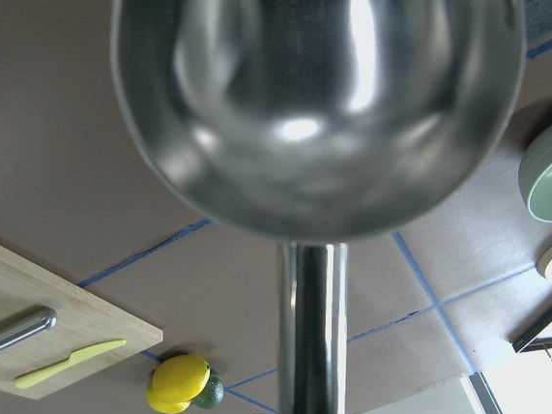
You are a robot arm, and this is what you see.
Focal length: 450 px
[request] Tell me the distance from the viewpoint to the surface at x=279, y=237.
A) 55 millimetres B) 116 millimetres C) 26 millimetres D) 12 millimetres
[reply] B) 116 millimetres
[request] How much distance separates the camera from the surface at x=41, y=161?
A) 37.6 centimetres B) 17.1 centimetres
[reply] A) 37.6 centimetres
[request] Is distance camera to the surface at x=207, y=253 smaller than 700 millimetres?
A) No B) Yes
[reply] B) Yes
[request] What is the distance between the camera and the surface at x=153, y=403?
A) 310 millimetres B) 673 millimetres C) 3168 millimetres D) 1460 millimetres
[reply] B) 673 millimetres
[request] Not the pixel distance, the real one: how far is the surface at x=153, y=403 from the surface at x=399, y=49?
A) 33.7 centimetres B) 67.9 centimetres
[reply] B) 67.9 centimetres
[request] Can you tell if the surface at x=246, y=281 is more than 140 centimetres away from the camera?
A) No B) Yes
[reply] A) No
